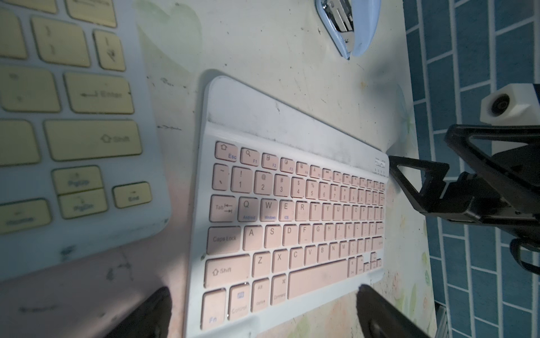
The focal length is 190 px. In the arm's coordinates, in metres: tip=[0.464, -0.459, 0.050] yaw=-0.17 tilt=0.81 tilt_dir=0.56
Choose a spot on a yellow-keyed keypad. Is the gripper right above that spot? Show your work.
Yellow-keyed keypad: pixel (72, 117)
Going straight down, the gripper lands at: (239, 270)
Gap right in the picture ≈ -0.075 m
Gap up in the picture ≈ 0.073 m
Picture right, in the arm's axes = (cos(yaw), sin(yaw)) = (cos(-0.17), sin(-0.17)) = (0.986, -0.169)
Picture up, in the arm's axes = (-sin(yaw), cos(yaw)) = (0.169, 0.986)
Move = gap right * picture right + gap up * picture up = -0.075 * (0.986, -0.169) + 0.073 * (0.169, 0.986) = (-0.062, 0.085) m
Goal = tip + move = (0.464, -0.459) + (-0.062, 0.085) = (0.402, -0.374) m
Length of the move = sqrt((-0.062)^2 + 0.085^2) = 0.105 m
Lined up (within 0.02 m)? 0.105 >= 0.02, so no
